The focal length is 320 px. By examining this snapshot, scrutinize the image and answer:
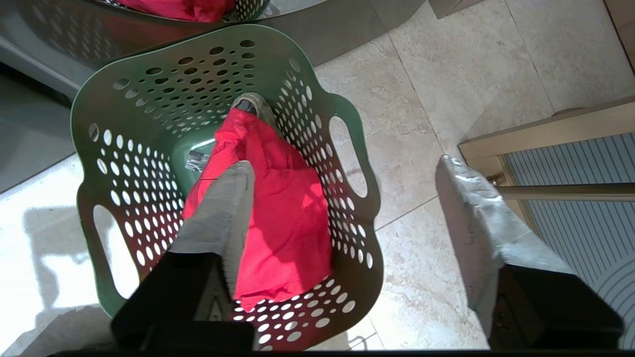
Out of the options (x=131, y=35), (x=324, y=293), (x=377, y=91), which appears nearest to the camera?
(x=131, y=35)

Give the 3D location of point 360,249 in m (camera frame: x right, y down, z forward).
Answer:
(0.060, 0.100, 0.458)

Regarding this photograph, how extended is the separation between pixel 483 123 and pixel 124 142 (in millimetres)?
825

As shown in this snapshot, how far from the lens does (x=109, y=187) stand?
390mm

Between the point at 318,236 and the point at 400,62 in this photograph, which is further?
the point at 400,62

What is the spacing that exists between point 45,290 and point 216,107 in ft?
1.59

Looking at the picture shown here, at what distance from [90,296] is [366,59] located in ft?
2.63

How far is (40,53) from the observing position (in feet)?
1.07

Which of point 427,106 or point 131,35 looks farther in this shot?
point 427,106

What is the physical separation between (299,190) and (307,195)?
0.053ft

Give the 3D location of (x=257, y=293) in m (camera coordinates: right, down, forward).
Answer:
(-0.104, 0.194, 0.541)

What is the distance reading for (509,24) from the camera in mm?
881

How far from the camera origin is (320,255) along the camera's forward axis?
21.25 inches

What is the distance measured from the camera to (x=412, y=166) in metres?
0.80

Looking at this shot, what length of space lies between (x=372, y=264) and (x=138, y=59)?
1.262 feet

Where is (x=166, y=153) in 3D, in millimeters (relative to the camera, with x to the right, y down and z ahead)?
(-296, -50, 620)

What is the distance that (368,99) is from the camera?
0.80 meters

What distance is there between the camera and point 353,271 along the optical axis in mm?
480

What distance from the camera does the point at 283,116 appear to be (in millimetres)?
597

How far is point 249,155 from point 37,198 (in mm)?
462

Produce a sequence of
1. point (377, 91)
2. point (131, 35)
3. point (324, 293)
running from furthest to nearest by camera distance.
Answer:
point (377, 91)
point (324, 293)
point (131, 35)

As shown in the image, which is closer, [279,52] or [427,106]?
[279,52]

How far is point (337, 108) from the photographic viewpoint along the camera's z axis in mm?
374
